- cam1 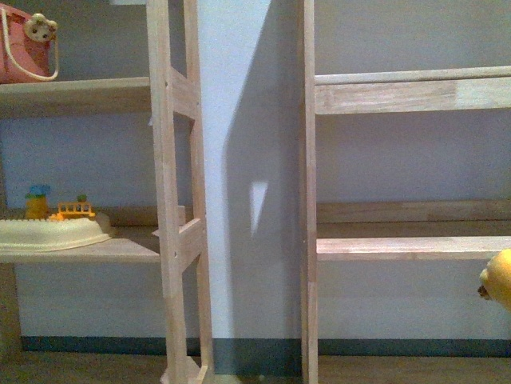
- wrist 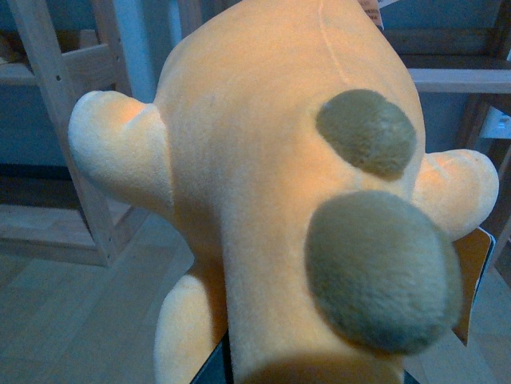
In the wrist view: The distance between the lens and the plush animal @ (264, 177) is 6.3 centimeters.
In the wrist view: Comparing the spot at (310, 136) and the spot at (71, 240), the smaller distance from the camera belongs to the spot at (310, 136).
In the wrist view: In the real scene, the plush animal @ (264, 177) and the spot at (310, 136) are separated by 1.2 centimeters, point to point.
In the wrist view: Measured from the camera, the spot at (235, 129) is 7.7 centimeters away.
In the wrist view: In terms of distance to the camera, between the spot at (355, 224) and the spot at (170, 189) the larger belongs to the spot at (170, 189).
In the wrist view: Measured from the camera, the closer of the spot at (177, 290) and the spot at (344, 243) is the spot at (344, 243).
